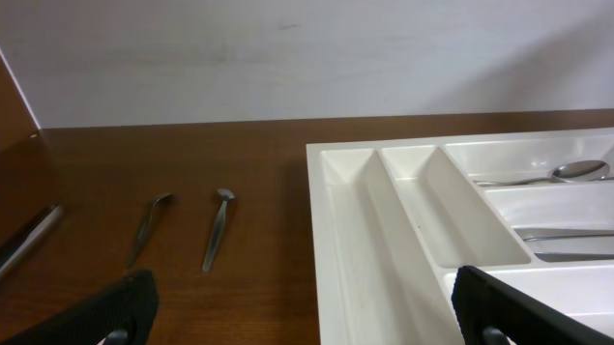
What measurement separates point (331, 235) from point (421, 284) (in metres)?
0.085

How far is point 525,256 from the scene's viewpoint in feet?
0.827

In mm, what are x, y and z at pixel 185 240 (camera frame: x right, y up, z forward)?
(-136, -76, 350)

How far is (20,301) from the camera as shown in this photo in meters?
0.291

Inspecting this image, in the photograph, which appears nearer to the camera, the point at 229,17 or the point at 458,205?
the point at 458,205

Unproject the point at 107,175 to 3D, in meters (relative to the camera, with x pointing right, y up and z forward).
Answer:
(-0.303, -0.004, 0.474)

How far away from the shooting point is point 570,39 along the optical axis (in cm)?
54.8

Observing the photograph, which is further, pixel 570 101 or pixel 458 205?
pixel 570 101

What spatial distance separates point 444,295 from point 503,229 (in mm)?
103

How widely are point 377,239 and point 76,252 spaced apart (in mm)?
329

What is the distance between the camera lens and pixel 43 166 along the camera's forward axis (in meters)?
0.506

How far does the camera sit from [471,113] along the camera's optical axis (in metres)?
0.615

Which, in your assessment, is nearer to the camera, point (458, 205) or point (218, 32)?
point (458, 205)

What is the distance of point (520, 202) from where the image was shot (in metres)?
0.340

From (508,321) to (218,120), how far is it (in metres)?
0.619

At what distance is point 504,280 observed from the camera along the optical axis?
0.238 meters

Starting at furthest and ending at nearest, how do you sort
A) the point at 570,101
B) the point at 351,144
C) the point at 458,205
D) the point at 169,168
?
1. the point at 570,101
2. the point at 169,168
3. the point at 351,144
4. the point at 458,205

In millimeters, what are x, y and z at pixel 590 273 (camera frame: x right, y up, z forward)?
(215, -76, 236)

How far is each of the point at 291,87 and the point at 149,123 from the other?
0.299 metres

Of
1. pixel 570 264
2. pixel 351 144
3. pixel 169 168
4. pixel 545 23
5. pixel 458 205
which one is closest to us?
pixel 570 264

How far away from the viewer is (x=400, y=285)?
0.291 meters

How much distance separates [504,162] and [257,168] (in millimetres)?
344

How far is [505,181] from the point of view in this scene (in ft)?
1.363
